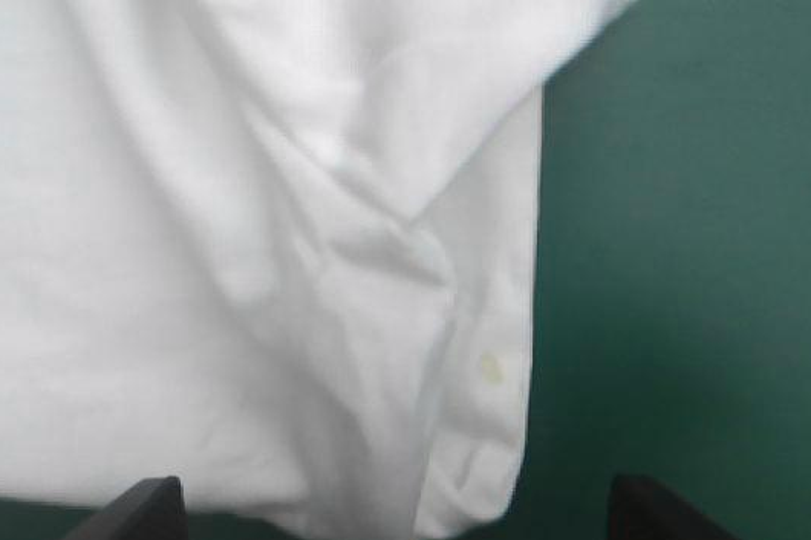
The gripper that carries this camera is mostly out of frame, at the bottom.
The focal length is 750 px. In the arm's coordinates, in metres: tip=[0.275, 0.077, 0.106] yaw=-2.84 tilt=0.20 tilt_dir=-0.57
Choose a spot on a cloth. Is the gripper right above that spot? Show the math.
Cloth: pixel (216, 237)
Going straight down, the gripper lands at: (403, 483)
Error right in the picture ~ -0.030 m
Error up in the picture ~ 0.046 m
Picture right, in the arm's axes = (cos(yaw), sin(yaw)) = (cos(-2.84), sin(-2.84)) = (-0.955, -0.297)
Picture up, in the arm's axes = (-sin(yaw), cos(yaw)) = (0.297, -0.955)
Move = error right * picture right + error up * picture up = -0.030 * (-0.955, -0.297) + 0.046 * (0.297, -0.955) = (0.042, -0.035) m
New position = tip + move = (0.275, 0.077) + (0.042, -0.035) = (0.317, 0.042) m
Length of the move = sqrt(0.042**2 + (-0.035)**2) = 0.055 m
Lined up (within 0.02 m)? 0.055 >= 0.02, so no
